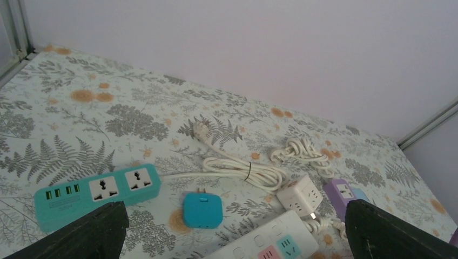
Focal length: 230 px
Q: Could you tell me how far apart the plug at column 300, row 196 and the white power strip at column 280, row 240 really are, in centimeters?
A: 8.5 cm
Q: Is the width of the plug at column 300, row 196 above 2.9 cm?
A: yes
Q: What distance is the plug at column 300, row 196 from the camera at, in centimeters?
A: 42.2 cm
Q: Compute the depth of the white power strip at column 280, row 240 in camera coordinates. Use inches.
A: 15.0 in
